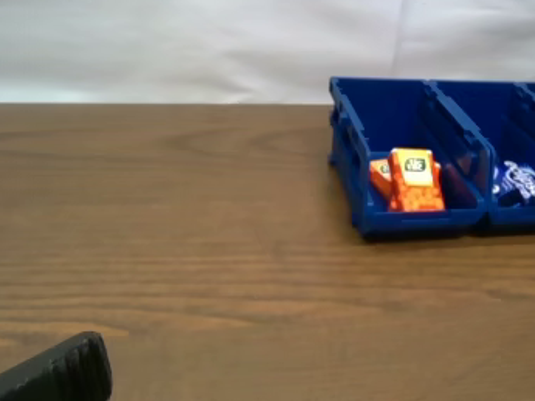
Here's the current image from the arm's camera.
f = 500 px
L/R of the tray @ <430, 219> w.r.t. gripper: Right
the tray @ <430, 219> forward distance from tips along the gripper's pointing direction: 26.7 centimetres
